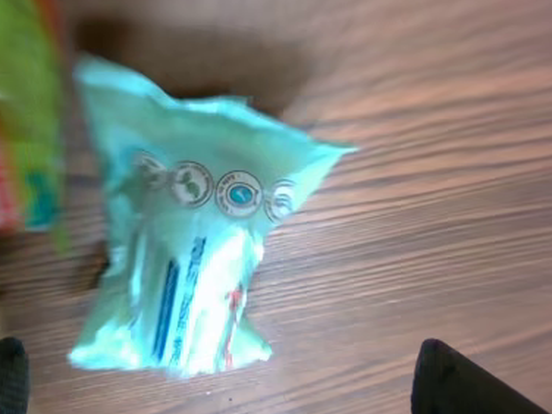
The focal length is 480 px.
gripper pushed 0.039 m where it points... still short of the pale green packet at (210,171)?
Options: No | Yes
Yes
